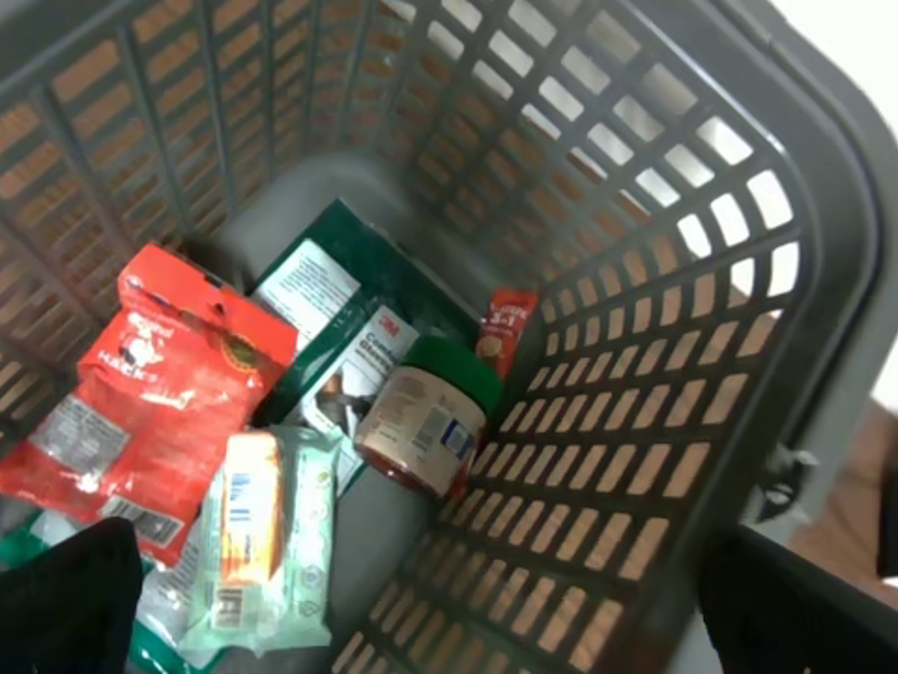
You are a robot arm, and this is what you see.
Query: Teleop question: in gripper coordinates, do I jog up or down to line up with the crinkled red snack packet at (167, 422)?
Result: Down.
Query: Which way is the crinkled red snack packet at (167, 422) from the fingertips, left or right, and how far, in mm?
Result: 138 mm left.
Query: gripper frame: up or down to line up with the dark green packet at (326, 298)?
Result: Down.
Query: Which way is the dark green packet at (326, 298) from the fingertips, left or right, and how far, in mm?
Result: 60 mm left.
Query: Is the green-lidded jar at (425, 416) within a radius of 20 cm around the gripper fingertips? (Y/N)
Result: N.
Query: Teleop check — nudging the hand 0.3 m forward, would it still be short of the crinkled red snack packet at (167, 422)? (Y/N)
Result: N.
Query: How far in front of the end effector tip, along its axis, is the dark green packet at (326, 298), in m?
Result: 0.311 m.
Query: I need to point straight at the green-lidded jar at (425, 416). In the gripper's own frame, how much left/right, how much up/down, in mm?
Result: 7 mm right, then 126 mm down.
